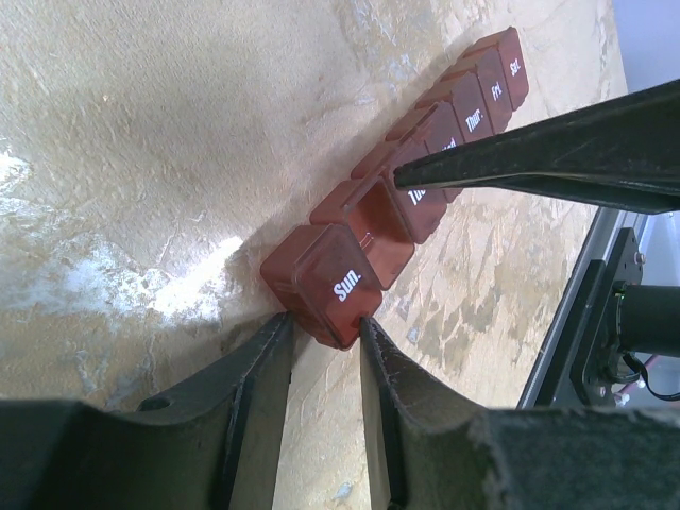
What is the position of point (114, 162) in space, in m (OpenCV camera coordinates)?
(-0.065, -0.027, 0.114)

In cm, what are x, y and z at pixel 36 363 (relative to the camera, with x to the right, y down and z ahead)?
(-7.8, 2.7, 10.3)

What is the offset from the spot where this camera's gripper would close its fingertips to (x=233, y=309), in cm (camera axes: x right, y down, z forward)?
(-3.0, -0.7, -0.9)

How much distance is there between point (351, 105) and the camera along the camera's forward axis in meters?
0.175

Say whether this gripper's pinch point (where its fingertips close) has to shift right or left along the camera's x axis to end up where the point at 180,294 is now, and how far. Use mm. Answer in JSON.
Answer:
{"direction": "left", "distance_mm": 43}

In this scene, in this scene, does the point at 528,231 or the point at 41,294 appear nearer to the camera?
the point at 41,294

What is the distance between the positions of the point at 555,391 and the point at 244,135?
0.300m

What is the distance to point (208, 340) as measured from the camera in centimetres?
13.3

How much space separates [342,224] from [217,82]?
2.44 inches

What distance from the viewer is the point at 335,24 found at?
169 mm

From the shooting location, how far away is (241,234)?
141mm

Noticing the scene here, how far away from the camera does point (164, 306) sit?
12.4 cm

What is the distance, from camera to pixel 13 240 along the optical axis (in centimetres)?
10.0

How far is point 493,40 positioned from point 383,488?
22.2 centimetres

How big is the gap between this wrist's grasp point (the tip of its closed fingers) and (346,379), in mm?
39

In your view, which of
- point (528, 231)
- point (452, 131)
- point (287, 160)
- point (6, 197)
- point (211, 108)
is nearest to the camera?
point (6, 197)

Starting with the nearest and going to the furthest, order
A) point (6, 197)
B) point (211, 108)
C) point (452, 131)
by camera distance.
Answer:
point (6, 197), point (211, 108), point (452, 131)

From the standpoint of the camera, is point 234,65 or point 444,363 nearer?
point 234,65

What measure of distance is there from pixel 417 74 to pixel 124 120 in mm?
142

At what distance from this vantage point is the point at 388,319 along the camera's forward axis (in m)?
0.192

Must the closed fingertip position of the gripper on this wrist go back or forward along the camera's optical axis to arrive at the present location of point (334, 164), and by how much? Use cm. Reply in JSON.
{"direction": "forward", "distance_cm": 2.1}

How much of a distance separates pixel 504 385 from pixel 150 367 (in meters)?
0.225

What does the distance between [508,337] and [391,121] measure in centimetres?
16.5

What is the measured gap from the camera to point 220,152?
13.6 cm

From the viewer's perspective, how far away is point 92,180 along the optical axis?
11.1 cm

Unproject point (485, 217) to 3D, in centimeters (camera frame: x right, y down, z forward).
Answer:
(8.4, -2.5, 25.1)

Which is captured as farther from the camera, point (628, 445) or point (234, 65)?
point (234, 65)
